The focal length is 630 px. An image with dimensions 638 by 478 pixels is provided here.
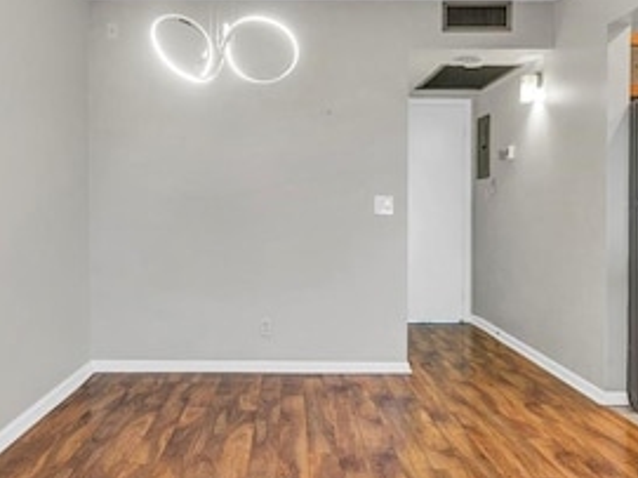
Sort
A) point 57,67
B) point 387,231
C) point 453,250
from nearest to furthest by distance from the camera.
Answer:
point 57,67, point 387,231, point 453,250

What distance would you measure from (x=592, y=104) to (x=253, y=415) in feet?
9.29

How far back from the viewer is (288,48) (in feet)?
14.5

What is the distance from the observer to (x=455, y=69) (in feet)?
18.5

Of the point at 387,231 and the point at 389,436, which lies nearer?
the point at 389,436

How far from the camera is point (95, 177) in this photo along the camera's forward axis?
4.39 meters

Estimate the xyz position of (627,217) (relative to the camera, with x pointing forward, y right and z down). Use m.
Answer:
(3.88, 1.85, -0.13)

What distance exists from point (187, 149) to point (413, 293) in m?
3.16

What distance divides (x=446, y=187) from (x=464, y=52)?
2.17m

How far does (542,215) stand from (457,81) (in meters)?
1.85

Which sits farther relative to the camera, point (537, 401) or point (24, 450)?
point (537, 401)

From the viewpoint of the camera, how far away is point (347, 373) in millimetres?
4511

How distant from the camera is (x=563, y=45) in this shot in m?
4.40

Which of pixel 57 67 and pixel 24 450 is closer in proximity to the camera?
pixel 24 450

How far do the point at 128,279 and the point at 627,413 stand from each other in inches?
130

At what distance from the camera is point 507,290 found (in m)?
5.57

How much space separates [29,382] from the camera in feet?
11.2

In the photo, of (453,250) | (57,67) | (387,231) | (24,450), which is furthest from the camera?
(453,250)

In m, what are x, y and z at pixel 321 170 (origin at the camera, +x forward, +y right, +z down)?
(4.46, 0.01, -0.49)

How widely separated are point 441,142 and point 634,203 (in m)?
2.89

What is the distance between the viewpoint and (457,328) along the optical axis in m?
6.35

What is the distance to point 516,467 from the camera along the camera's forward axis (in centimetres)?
294

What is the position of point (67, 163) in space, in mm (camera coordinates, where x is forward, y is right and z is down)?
(3965, -1608, -484)
